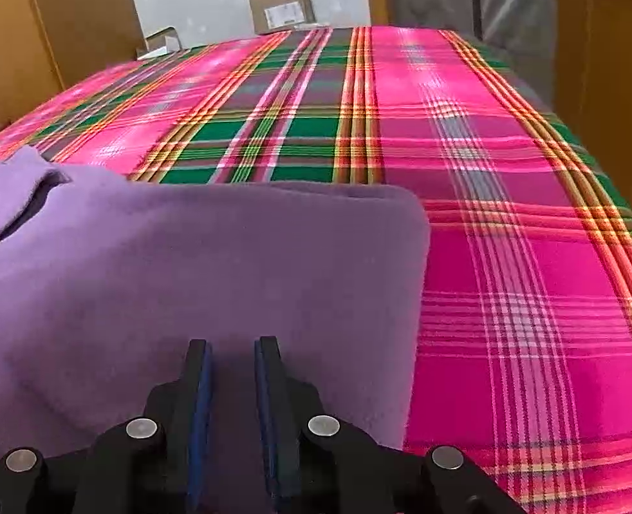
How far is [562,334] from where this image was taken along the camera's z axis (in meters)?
0.134

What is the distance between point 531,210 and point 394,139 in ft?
0.364

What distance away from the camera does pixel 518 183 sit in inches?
8.41

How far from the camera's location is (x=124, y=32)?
1.275 metres

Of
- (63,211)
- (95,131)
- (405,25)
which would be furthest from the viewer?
(405,25)

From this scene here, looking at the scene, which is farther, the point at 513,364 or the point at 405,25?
the point at 405,25

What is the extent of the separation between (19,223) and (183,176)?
0.367ft

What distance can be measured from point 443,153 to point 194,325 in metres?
0.193

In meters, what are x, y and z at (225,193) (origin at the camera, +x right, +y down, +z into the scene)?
(-0.040, -0.028, 0.172)

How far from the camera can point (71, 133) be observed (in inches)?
14.90

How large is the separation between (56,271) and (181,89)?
35.2 cm

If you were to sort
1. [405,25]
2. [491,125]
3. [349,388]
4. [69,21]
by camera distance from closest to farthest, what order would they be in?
[349,388] < [491,125] < [69,21] < [405,25]

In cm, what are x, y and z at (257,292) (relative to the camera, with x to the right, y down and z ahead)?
(-2.0, 1.2, 13.8)

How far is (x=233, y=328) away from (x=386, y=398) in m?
0.055

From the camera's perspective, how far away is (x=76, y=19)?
101.0 cm

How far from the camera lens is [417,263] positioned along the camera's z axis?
0.143 metres

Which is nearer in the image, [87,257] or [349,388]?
[349,388]

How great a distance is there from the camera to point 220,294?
5.46 inches

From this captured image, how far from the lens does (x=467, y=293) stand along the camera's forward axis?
0.510 feet

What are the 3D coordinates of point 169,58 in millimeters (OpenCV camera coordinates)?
(-261, -375, 643)

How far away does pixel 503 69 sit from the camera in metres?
0.393

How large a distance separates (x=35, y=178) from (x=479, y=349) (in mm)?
262

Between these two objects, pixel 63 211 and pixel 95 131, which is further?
pixel 95 131
